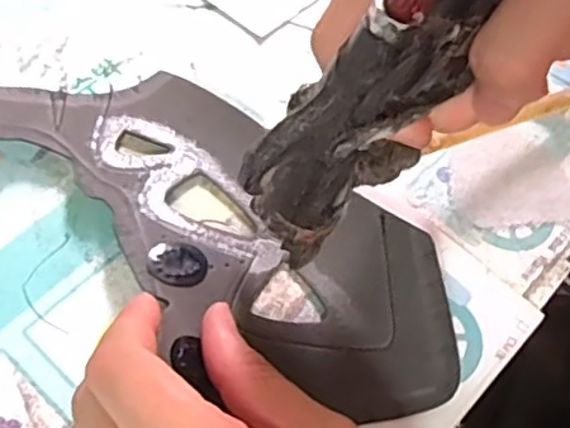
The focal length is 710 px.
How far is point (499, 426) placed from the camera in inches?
17.60

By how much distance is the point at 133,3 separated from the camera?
0.36 metres

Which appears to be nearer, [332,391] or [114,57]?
[332,391]

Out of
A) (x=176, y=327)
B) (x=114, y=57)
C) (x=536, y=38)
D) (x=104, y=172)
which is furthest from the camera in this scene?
(x=114, y=57)

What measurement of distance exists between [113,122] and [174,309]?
3.95 inches

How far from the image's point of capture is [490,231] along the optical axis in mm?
315

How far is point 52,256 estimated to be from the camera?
0.953 ft

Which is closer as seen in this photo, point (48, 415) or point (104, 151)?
point (48, 415)

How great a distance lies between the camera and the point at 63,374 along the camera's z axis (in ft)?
0.88

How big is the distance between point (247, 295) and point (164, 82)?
11.3 centimetres

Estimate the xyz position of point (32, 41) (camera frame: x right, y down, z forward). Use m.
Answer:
(-0.122, -0.083, 0.343)

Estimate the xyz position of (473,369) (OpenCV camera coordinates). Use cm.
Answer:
(7.4, 6.1, 28.3)

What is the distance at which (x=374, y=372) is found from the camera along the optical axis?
27.7cm

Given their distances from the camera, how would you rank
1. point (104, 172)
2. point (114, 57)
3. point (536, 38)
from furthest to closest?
point (114, 57), point (104, 172), point (536, 38)

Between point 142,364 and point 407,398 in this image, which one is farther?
point 407,398

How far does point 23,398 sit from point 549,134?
0.849 feet

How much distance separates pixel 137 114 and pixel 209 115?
33mm

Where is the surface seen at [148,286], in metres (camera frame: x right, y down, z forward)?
(-0.052, 0.028, 0.270)

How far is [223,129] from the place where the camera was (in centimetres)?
32.4

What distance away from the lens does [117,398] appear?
0.20m

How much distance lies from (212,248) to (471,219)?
11.5 cm

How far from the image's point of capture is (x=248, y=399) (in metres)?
0.24

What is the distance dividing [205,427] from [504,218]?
0.18m
